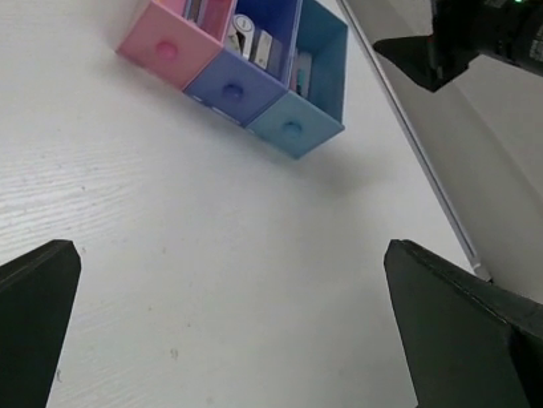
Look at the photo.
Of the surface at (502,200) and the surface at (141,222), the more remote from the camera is the surface at (502,200).
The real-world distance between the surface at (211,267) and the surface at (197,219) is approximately 45 mm.
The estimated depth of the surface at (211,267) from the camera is 451 mm.
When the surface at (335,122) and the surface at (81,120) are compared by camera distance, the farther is the surface at (335,122).
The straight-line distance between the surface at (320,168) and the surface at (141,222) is 245 mm.
